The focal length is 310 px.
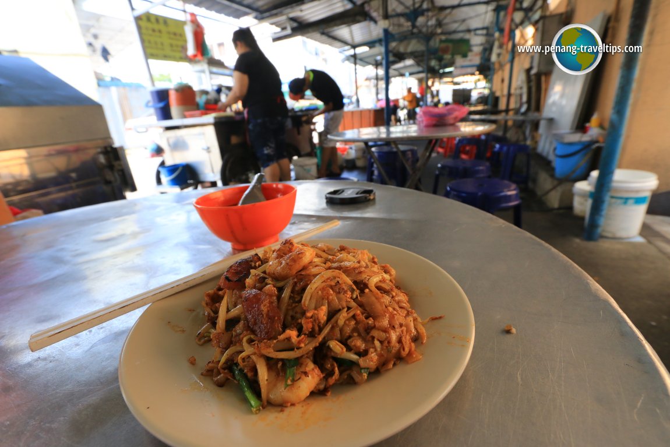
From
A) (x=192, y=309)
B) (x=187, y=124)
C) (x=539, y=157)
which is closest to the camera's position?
(x=192, y=309)

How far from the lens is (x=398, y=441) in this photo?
463 mm

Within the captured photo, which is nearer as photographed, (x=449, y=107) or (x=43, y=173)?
(x=43, y=173)

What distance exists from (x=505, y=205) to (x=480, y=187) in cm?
25

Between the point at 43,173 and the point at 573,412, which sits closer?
the point at 573,412

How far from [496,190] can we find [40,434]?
2.75 m

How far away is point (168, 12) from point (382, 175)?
5229 millimetres

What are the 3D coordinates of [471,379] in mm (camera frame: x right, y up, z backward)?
(239, -275, -545)

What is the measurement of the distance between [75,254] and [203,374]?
1.14m

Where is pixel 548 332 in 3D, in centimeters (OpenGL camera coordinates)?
(44, -22, -63)

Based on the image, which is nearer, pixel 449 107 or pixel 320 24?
pixel 449 107

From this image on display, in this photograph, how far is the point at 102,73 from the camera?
27.9 feet

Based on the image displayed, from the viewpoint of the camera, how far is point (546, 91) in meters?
7.06

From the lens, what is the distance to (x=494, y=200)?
248 cm

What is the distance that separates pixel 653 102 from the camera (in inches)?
137

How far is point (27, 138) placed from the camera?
2699 mm

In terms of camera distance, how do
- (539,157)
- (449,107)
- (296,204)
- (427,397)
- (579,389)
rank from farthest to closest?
(539,157)
(449,107)
(296,204)
(579,389)
(427,397)

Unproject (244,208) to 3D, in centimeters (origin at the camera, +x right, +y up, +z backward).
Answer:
(-27, 5, -94)

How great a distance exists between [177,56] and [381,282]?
6568mm

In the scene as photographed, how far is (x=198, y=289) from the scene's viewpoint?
73 centimetres

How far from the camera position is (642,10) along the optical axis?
243 cm

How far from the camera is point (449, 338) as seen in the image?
0.51 metres

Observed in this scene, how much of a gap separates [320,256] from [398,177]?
426cm
